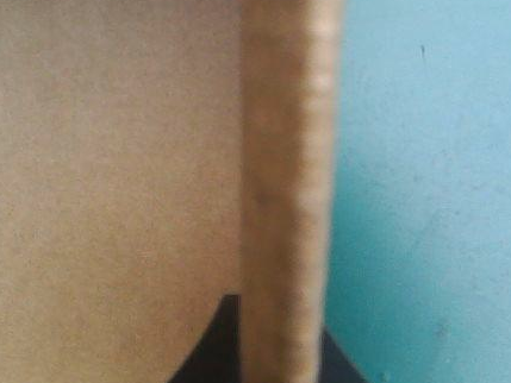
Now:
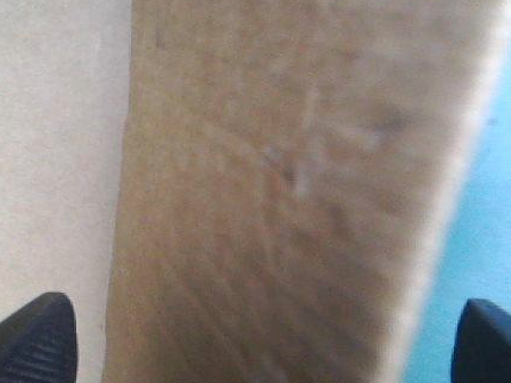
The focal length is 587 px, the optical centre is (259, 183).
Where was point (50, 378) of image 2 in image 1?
on the gripper
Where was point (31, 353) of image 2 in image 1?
on the gripper
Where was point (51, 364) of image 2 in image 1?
on the gripper
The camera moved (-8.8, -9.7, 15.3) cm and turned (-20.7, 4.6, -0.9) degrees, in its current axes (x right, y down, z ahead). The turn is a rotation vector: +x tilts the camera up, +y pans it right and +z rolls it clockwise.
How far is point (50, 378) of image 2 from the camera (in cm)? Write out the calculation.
Same point in image 1: it moves with the camera, so can't triangulate
Depth by eye: about 10.8 cm
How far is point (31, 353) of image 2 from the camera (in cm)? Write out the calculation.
Same point in image 1: it moves with the camera, so can't triangulate
Depth by eye: about 10.0 cm
